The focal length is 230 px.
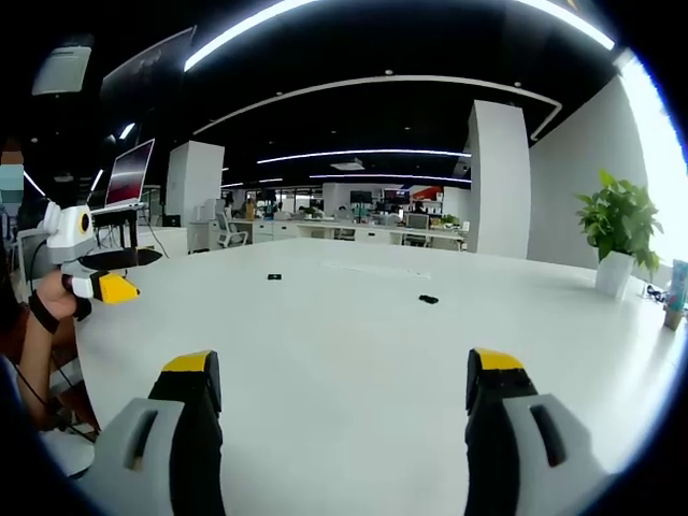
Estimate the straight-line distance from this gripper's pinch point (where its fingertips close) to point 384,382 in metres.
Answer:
0.07

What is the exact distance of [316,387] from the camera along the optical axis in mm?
159

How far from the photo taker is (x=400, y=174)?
4.60 m

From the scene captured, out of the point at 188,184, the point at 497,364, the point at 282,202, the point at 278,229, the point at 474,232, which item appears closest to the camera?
the point at 497,364

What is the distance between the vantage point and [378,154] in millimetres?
4480

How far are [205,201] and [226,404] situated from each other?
15.673 feet

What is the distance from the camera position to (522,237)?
72.21 inches

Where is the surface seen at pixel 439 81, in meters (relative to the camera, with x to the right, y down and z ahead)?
(1.120, -2.055, 1.827)

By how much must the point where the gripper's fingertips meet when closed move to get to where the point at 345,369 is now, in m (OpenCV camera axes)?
(-0.008, 0.042, 0.057)

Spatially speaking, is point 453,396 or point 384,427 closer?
point 384,427

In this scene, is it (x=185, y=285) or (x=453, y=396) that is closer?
(x=453, y=396)

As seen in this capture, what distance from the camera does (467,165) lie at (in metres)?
4.36

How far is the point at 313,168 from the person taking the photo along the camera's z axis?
184.42 inches

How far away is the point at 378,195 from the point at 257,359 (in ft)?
15.88

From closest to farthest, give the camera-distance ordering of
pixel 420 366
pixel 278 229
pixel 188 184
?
pixel 420 366 < pixel 278 229 < pixel 188 184

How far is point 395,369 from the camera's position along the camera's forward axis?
18.3 cm

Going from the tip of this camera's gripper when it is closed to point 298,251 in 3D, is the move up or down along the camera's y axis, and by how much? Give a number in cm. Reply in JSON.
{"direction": "up", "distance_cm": 8.5}

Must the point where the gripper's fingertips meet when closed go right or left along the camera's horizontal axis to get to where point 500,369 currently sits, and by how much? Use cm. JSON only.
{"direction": "right", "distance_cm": 5.9}

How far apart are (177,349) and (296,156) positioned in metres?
5.13

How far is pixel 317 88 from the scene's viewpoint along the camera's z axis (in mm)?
2346

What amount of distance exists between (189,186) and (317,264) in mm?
4621

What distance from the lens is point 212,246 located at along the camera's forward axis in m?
3.42

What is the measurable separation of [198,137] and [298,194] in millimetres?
2696

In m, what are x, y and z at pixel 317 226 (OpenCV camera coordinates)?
(-0.302, -0.417, 2.814)

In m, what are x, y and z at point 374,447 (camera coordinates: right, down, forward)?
(0.020, 0.114, 0.102)

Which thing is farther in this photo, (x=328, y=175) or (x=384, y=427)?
(x=328, y=175)

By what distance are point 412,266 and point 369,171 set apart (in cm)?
459.9
